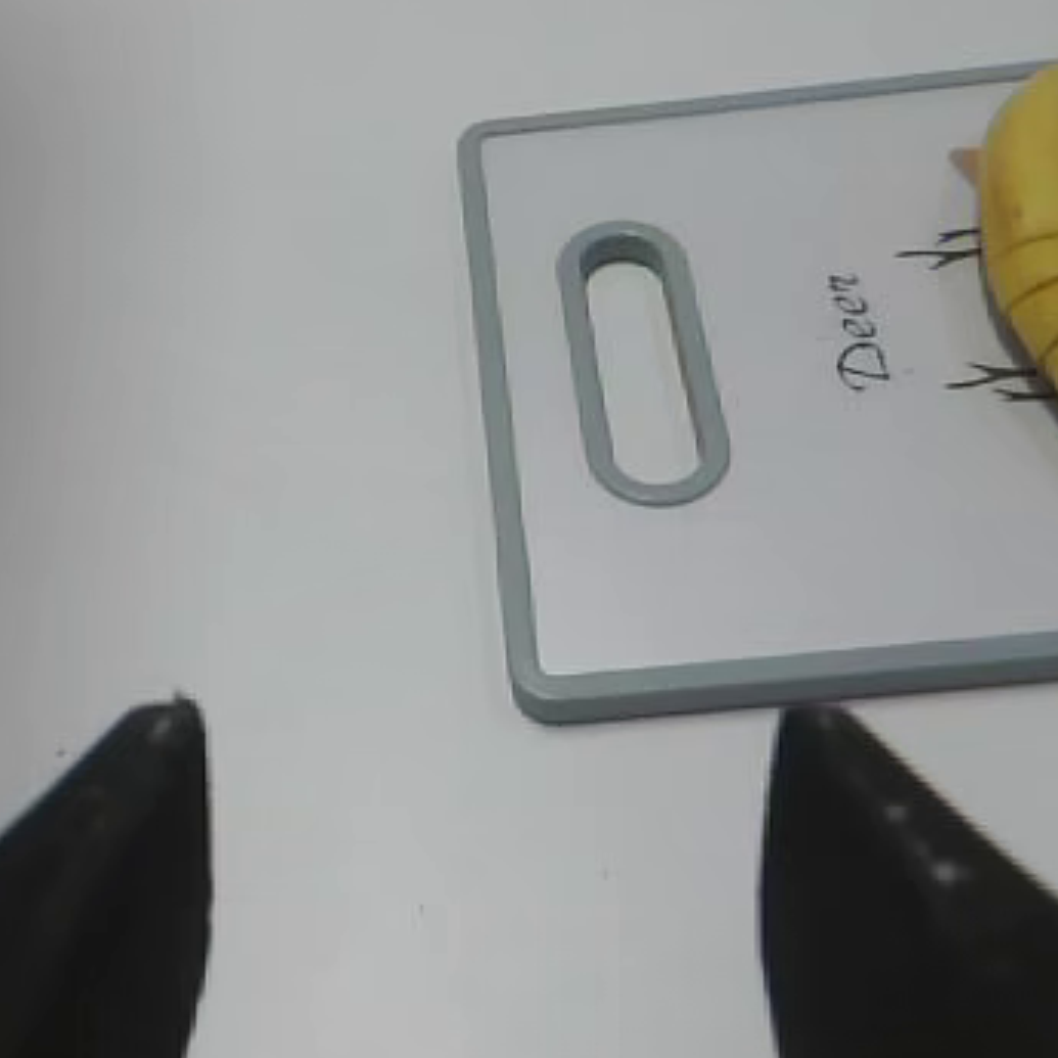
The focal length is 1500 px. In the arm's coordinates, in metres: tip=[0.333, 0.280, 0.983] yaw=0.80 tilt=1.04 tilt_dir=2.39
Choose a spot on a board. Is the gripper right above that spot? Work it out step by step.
Board: at (881, 522)
Where the gripper would land: below the picture
Gap right in the picture ≈ 0.105 m
Gap up in the picture ≈ 0.183 m
Picture right, in the arm's axes = (cos(yaw), sin(yaw)) = (cos(0.80), sin(0.80)) = (0.697, 0.717)
Picture up, in the arm's axes = (-sin(yaw), cos(yaw)) = (-0.717, 0.697)
Move = gap right * picture right + gap up * picture up = 0.105 * (0.697, 0.717) + 0.183 * (-0.717, 0.697) = (-0.058, 0.203) m
New position = tip + move = (0.333, 0.280) + (-0.058, 0.203) = (0.275, 0.483) m
Length of the move = sqrt((-0.058)^2 + 0.203^2) = 0.211 m
Lined up (within 0.02 m)? 0.211 >= 0.02, so no
